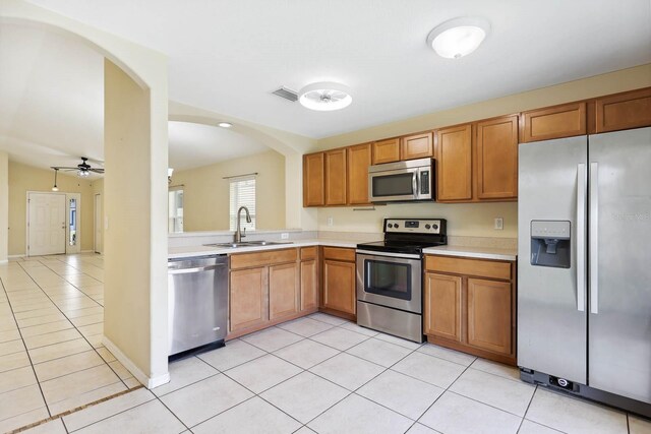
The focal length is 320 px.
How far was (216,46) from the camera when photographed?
2260mm

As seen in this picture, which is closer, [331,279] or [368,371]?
[368,371]

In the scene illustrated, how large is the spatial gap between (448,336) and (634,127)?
2.13 meters

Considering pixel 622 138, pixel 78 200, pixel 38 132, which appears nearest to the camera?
pixel 622 138

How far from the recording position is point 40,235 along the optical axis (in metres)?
9.61

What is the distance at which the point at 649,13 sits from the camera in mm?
1880

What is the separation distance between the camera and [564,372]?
2.19 metres

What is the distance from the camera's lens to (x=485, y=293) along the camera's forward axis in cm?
270

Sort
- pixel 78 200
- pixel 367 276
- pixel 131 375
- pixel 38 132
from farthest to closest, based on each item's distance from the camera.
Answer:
pixel 78 200, pixel 38 132, pixel 367 276, pixel 131 375

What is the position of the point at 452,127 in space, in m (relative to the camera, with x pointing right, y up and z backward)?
(1.25, 0.88, -3.17)

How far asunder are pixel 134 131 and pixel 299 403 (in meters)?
2.32

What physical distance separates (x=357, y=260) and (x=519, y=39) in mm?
2390

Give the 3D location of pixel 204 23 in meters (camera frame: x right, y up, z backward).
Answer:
(-0.75, 1.20, -2.01)

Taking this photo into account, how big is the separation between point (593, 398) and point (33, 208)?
1279 centimetres

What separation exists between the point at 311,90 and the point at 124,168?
1670mm

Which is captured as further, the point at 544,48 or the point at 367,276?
the point at 367,276

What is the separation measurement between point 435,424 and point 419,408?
168 mm

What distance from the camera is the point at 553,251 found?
2.28m

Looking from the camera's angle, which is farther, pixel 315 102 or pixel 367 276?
pixel 367 276

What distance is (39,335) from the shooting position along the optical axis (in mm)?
3258

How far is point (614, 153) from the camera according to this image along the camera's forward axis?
203 centimetres

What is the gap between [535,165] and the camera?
232cm

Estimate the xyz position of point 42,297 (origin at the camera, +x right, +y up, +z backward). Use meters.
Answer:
(-4.15, -1.18, -4.72)
